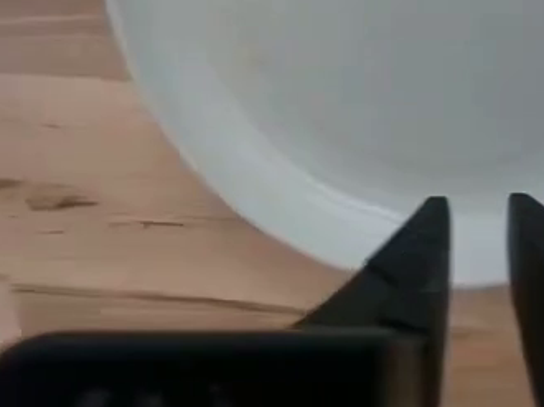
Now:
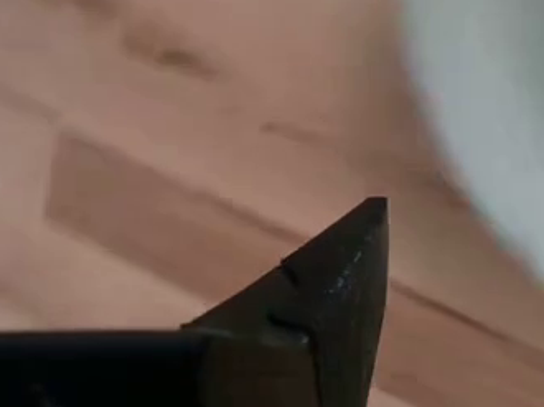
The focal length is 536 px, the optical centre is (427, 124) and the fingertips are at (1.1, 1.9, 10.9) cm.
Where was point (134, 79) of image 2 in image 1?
[45, 228]
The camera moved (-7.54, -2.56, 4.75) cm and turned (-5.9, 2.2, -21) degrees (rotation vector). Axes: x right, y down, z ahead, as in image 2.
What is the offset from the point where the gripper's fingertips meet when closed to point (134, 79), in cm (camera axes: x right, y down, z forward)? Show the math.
Same point in image 1: (45, 228)
Lens distortion: small
Without the rotation = (45, 228) rotated by (5.9, -2.2, 21) degrees = (12, 24)
Disparity in x = 12 - 134 = -122 px
Pixels from centre = 12 - 427 = -415 px
Depth = (focal length * move right - pixels from centre * move ahead) / disparity = (536 * (-7.54) - (-415) * 4.75) / (-122) = (-4041.44 - (-1971.25)) / (-122) = -2070.19 / (-122) = 17.0 cm
Right of the camera = (x - centre x) * depth / focal length = (134 - 427) * 17.0 / 536 = -9.3 cm
Down from the camera = (y - centre y) * depth / focal length = (79 - 124) * 17.0 / 536 = -1.4 cm
Offset = (right, down, depth) - fingertips = (-9.3, -1.4, 17.0) - (1.1, 1.9, 10.9) = (-10.4, -3.3, 6.1) cm
Between the fingers? no
